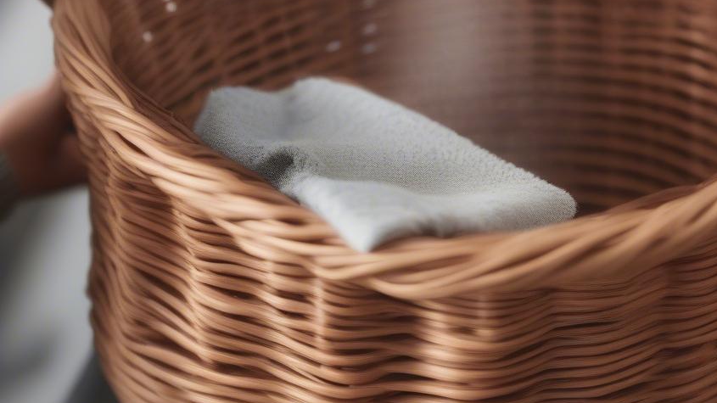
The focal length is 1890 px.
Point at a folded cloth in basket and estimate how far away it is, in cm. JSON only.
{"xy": [372, 165], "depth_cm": 89.5}
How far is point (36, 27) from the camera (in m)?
1.255
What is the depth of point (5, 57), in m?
1.221
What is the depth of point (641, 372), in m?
0.815
